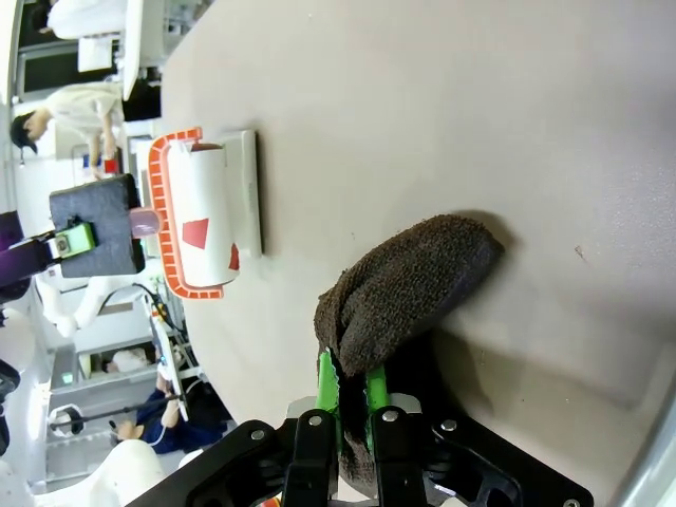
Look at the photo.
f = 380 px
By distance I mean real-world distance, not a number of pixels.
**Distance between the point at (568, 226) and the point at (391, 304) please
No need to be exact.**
about 67 mm

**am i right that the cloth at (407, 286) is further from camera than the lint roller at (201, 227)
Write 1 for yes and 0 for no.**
0

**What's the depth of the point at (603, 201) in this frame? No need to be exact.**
about 100 mm

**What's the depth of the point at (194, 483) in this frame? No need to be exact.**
about 75 mm

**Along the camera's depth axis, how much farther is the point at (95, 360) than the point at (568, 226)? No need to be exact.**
about 4789 mm

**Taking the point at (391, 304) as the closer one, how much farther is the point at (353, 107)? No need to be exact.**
about 67 mm

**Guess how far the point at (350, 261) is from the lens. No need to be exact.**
about 224 mm

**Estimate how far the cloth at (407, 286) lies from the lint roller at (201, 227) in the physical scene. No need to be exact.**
about 206 mm

